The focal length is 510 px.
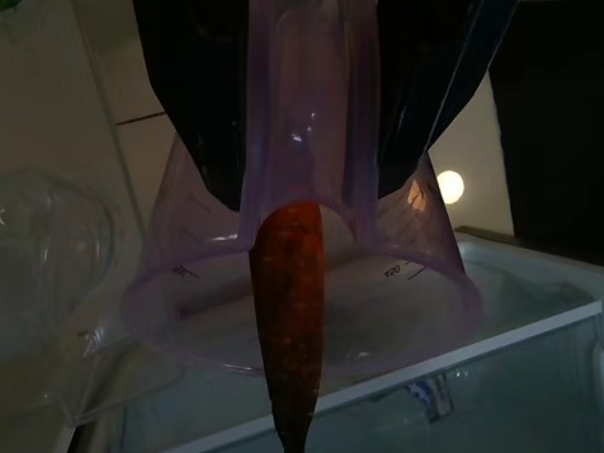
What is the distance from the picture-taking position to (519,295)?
0.524 meters

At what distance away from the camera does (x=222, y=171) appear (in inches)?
3.38

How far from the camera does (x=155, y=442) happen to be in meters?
0.411

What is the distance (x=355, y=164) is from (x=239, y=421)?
372 mm

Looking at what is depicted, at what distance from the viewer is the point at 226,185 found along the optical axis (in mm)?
89

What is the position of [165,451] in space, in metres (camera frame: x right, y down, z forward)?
(-0.112, 0.185, 0.399)

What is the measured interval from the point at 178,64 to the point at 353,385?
0.415m

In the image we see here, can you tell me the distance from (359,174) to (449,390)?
58.5 centimetres

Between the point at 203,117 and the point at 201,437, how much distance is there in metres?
0.386

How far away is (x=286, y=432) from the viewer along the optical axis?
0.113m

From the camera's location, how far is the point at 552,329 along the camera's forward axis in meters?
0.469

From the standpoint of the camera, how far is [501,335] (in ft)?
1.511

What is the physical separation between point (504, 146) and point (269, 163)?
2.452 feet

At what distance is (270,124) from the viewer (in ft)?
0.279

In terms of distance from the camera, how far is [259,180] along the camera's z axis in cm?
8.7

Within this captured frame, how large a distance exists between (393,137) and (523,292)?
49.9 cm

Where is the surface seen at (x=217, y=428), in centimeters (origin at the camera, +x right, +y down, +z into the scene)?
(-7.1, 16.9, 41.1)

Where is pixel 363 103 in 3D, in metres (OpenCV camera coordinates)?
(0.010, -0.020, 0.085)
